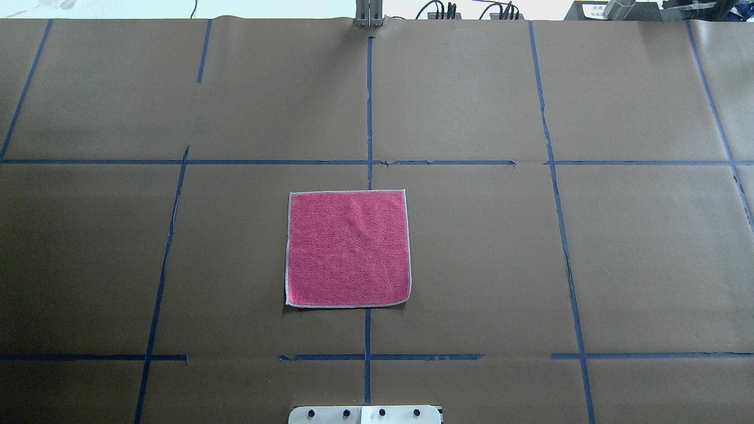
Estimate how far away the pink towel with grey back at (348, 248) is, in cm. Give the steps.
Edges: (286, 250), (409, 247)
Actual size ≈ 24.7 cm
Size in the image = √((409 − 286)² + (250 − 247)²) = 123 px
Focal length ≈ 410 px
Depth = focal length × actual size ÷ size in the image = 410 × 24.7 ÷ 123 = 82.3 cm
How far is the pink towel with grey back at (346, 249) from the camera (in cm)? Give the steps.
Edges: (345, 191), (348, 307)
Actual size ≈ 23.9 cm
Size in the image = √((348 − 345)² + (307 − 191)²) = 116 px
Depth = focal length × actual size ÷ size in the image = 410 × 23.9 ÷ 116 = 84.5 cm
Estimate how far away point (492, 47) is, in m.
1.014
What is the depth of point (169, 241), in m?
0.828
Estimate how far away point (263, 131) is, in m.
0.924
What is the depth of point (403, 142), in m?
0.918
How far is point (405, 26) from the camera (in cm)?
103.2
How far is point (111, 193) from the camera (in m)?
0.860
